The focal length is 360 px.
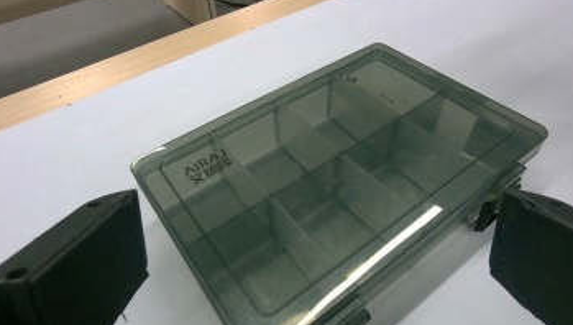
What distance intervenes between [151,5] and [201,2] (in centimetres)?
61.0

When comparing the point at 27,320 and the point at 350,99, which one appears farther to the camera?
the point at 350,99

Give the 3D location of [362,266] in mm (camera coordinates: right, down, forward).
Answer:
(33, 45, 152)

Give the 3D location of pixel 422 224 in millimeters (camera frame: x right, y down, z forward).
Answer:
(64, 29, 164)

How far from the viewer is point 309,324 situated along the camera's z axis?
0.451 ft

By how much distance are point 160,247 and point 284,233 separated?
0.296 feet

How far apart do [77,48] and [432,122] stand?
2.033 m

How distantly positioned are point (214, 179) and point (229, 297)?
0.069 m

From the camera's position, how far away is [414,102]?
23.2 centimetres

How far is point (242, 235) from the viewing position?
6.69 inches

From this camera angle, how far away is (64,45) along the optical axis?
1843 millimetres

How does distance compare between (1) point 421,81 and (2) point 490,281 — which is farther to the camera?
(1) point 421,81

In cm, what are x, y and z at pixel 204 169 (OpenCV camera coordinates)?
(-4.6, 0.4, 20.1)

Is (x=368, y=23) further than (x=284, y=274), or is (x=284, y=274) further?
(x=368, y=23)

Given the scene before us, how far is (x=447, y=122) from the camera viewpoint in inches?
8.52

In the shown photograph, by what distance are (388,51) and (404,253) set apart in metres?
0.166

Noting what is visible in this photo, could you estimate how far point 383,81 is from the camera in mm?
250

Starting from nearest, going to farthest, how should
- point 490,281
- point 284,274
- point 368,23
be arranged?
point 284,274 → point 490,281 → point 368,23

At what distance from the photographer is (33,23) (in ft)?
6.701

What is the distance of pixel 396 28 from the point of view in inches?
15.04

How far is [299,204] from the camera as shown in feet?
0.683

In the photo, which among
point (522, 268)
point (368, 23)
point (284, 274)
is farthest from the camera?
point (368, 23)

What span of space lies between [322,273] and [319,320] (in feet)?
0.066
